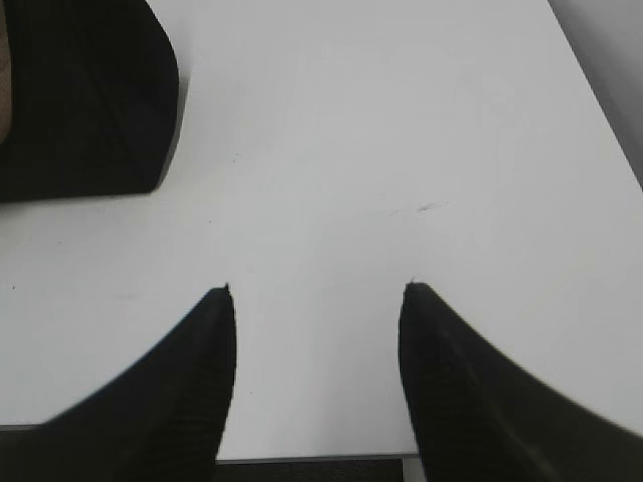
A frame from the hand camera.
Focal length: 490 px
Range to the surface at (398,67)?
[a] 19.1 inches [b] 41.1 inches [c] 8.9 inches
Answer: a
Estimate depth: the surface at (396,98).
[a] 18.2 inches [b] 10.5 inches [c] 6.1 inches
Answer: a
Is the surface at (220,335) or is the surface at (294,284) the farther one from the camera?
[a] the surface at (294,284) [b] the surface at (220,335)
Answer: a
How far does the camera sit from the surface at (68,427)?
[a] 2.6 inches [b] 7.6 inches [c] 3.7 inches [d] 5.3 inches
Answer: a
From where this photo was taken, how far away is the surface at (194,410)?
[a] 6.3 inches [b] 3.3 inches [c] 11.9 inches [d] 1.7 inches
Answer: b
